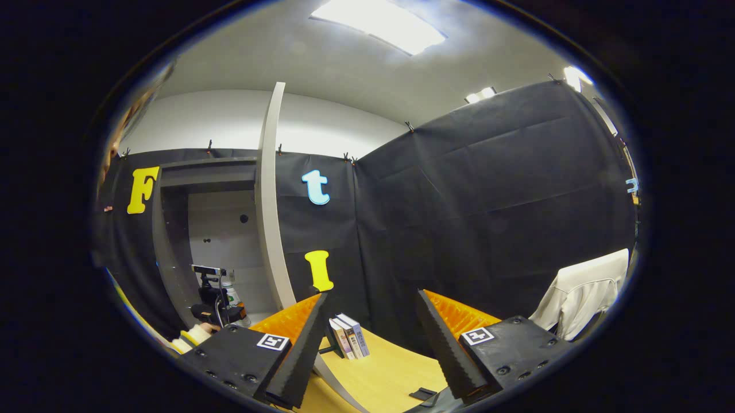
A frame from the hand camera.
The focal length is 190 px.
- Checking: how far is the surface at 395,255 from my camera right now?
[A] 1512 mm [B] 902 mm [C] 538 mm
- [B]
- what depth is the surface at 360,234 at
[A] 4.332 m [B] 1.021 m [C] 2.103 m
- [B]
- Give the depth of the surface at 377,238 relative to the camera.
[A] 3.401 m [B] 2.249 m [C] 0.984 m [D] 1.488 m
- [C]
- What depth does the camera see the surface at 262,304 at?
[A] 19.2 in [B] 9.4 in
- [A]
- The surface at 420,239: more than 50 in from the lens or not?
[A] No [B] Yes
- [A]
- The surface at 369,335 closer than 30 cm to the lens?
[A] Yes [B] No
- [B]
